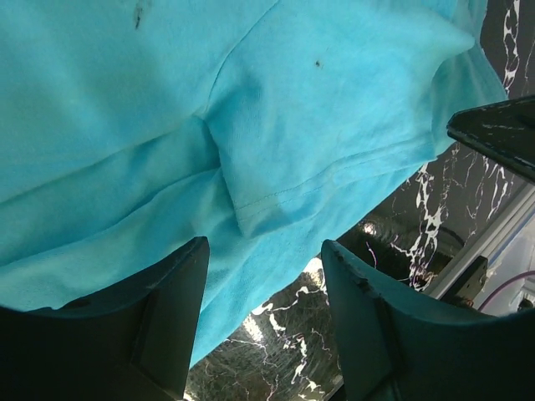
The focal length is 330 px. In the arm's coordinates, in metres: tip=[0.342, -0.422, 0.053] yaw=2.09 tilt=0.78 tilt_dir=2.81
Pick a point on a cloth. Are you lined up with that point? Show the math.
Cloth: pixel (252, 125)
Where the gripper would land if lowered straight down: (248, 234)
Error right in the image ~ 0.002 m
Error up in the image ~ 0.052 m
Image right, in the arm's axes = (cos(yaw), sin(yaw)) = (cos(2.09), sin(2.09)) = (-0.496, 0.868)
Image up, in the arm's axes = (-sin(yaw), cos(yaw)) = (-0.868, -0.496)
Move = error right * image right + error up * image up = 0.002 * (-0.496, 0.868) + 0.052 * (-0.868, -0.496) = (-0.046, -0.024) m
New position = tip + move = (0.342, -0.422) + (-0.046, -0.024) = (0.296, -0.446) m
Length of the move = sqrt((-0.046)**2 + (-0.024)**2) = 0.052 m
Lined up (within 0.02 m)? 0.052 >= 0.02, so no
